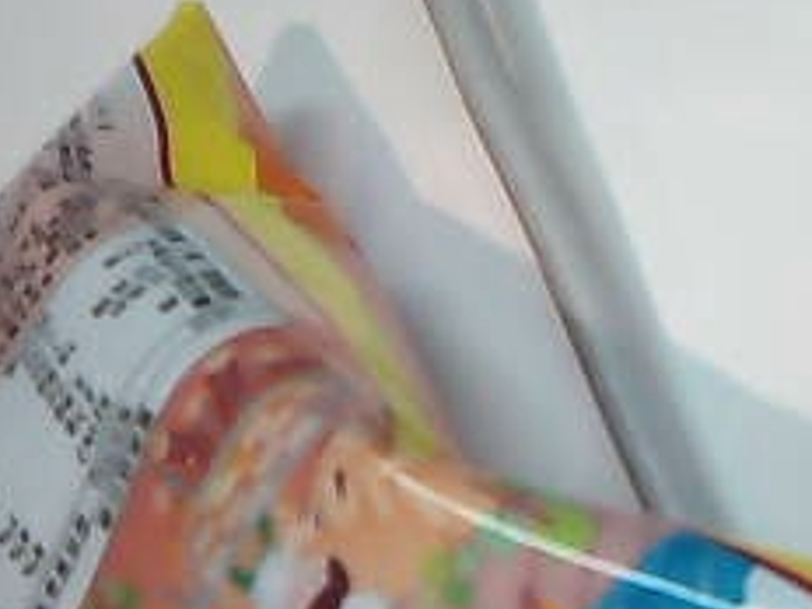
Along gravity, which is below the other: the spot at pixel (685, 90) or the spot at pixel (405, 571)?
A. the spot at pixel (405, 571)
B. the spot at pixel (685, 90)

B.

